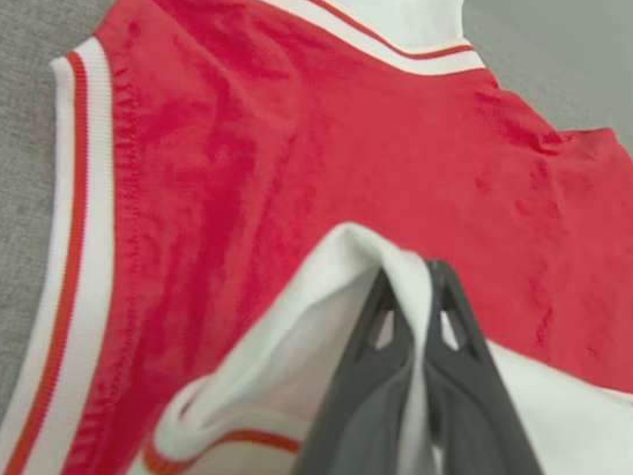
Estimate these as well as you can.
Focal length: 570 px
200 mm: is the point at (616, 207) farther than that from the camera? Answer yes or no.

Yes

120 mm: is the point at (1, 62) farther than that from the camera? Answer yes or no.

Yes

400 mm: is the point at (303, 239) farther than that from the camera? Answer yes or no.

No

